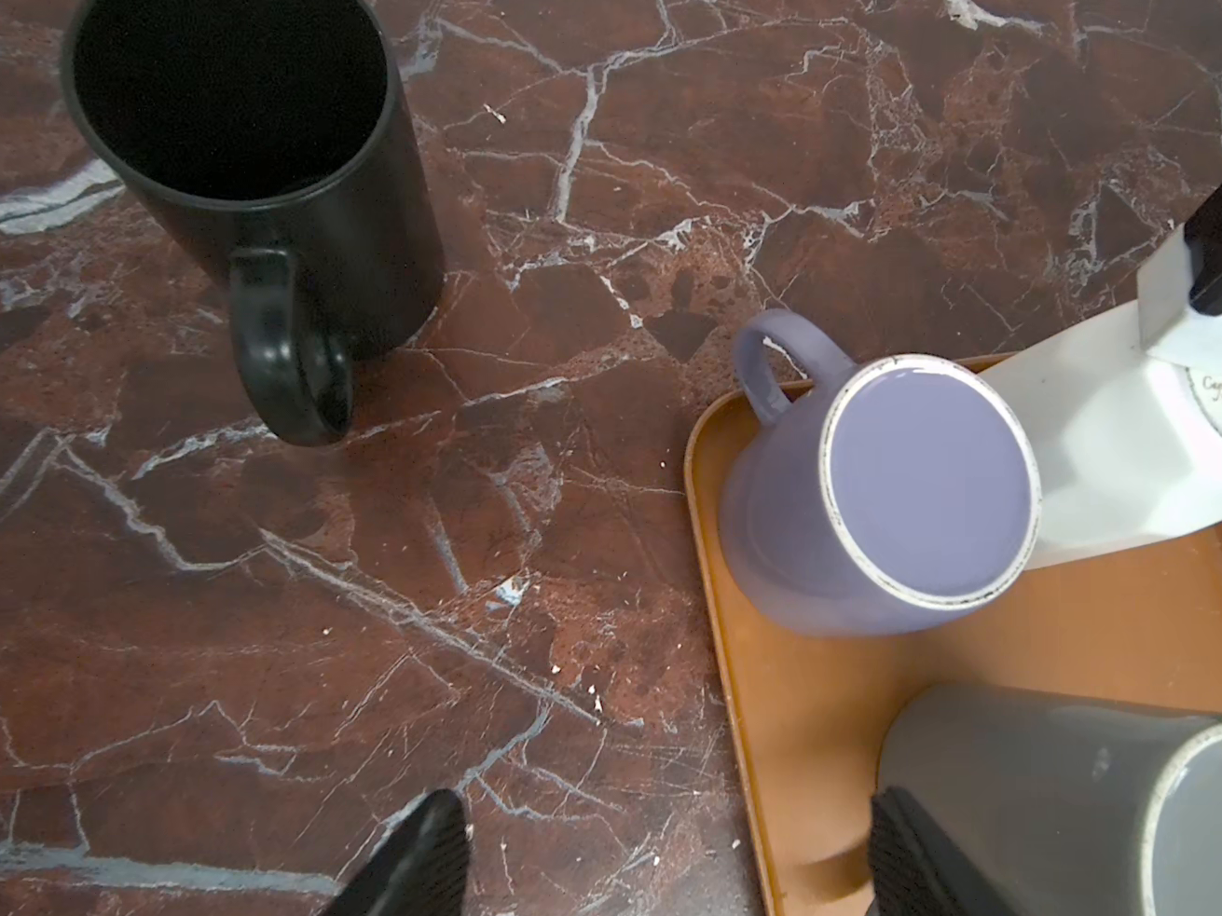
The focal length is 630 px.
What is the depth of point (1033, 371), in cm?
23.0
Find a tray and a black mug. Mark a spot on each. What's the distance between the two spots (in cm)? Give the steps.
Tray: at (1148, 622), depth ≈ 29.3 cm
Black mug: at (228, 71), depth ≈ 20.3 cm
Difference across the image ≈ 41.3 cm
Depth difference = 29.3 - 20.3 = 9.0 cm
Total distance = sqrt(difference across the image^2 + depth difference^2) = sqrt(41.3^2 + 9.0^2) = 42.3 cm
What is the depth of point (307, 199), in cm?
16.6
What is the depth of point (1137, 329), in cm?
20.0
